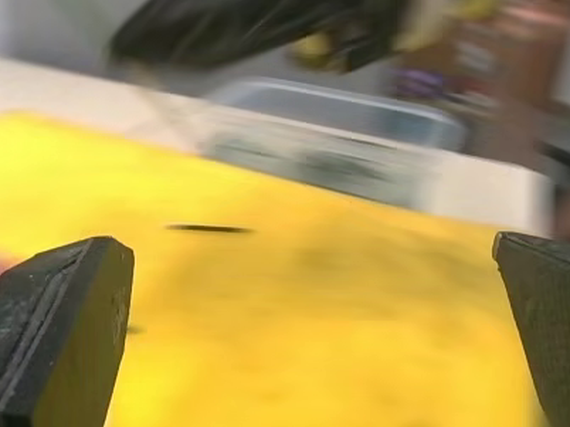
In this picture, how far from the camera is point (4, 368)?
From the viewpoint of this photo, point (4, 368) is 5.9 centimeters away.
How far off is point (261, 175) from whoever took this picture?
The distance between the lens and point (261, 175) is 47.5 centimeters.
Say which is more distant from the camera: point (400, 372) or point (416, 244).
Out of point (400, 372) and point (416, 244), the one further from the camera is point (416, 244).
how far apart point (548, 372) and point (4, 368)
The segment joining point (548, 372) and point (4, 368) has a length of 7.5 centimeters.
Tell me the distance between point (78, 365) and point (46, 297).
The real-world distance between point (78, 365) and point (46, 297) is approximately 1.0 centimeters.
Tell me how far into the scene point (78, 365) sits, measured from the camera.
The estimated depth of point (78, 365) from the camera is 6.9 centimeters.
